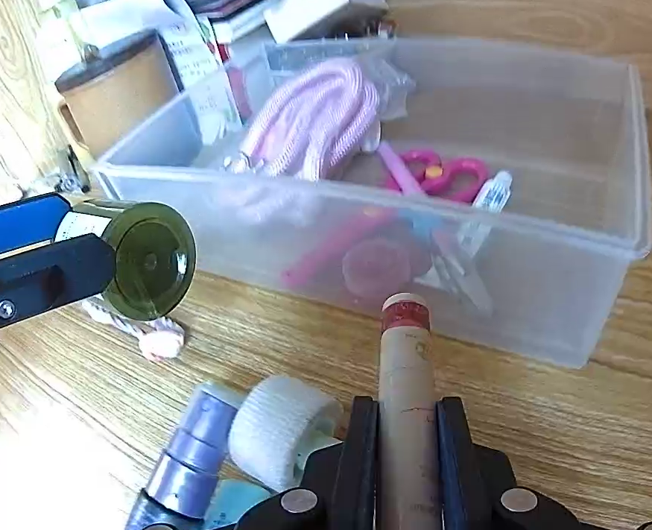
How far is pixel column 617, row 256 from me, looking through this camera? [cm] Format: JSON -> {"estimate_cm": 11.2}
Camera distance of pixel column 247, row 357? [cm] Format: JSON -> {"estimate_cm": 21.0}
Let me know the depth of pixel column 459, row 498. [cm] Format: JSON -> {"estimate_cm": 7.4}
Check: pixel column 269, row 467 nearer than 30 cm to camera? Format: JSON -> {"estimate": true}
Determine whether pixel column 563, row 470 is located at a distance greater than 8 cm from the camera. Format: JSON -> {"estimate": true}
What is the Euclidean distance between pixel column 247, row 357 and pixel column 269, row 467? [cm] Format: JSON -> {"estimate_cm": 7.9}
